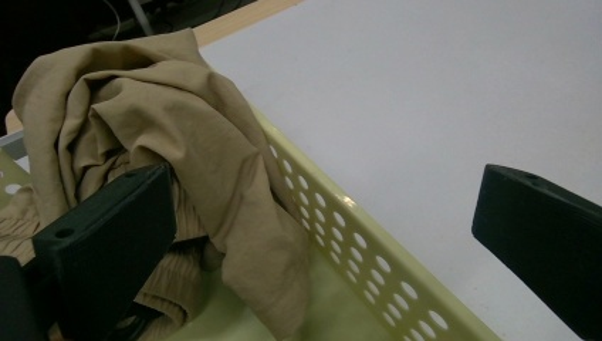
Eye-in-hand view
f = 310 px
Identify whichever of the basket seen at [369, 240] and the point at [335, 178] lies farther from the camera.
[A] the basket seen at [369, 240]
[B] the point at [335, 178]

B

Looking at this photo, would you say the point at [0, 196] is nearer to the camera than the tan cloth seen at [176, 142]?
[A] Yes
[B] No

B

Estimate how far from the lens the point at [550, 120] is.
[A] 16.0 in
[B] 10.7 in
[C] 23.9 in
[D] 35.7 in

B

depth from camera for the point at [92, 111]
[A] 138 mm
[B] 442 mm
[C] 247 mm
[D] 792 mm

A

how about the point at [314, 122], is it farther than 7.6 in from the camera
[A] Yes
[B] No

A

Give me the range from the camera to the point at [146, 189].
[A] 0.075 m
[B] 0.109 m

A

